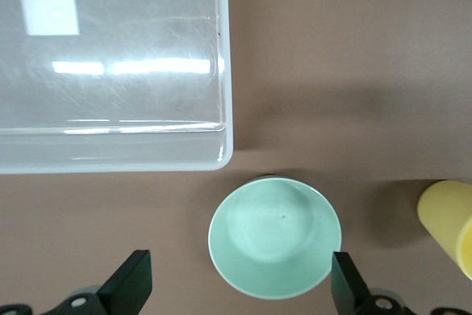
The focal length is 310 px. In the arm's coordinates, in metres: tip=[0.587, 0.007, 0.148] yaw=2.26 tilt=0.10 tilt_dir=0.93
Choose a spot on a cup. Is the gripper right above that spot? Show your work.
Cup: at (470, 219)
Where the gripper would land: (246, 187)
Error right in the picture ≈ 0.175 m
Error up in the picture ≈ -0.007 m
Picture right, in the arm's axes = (cos(yaw), sin(yaw)) = (cos(2.26), sin(2.26)) = (-0.636, 0.772)
Picture up, in the arm's axes = (-sin(yaw), cos(yaw)) = (-0.772, -0.636)
Move = error right * picture right + error up * picture up = 0.175 * (-0.636, 0.772) + (-0.007) * (-0.772, -0.636) = (-0.106, 0.140) m
Goal = tip + move = (0.587, 0.007) + (-0.106, 0.140) = (0.481, 0.147) m
Length of the move = sqrt((-0.106)^2 + 0.140^2) = 0.176 m
Lined up (within 0.02 m)? 0.176 >= 0.02, so no
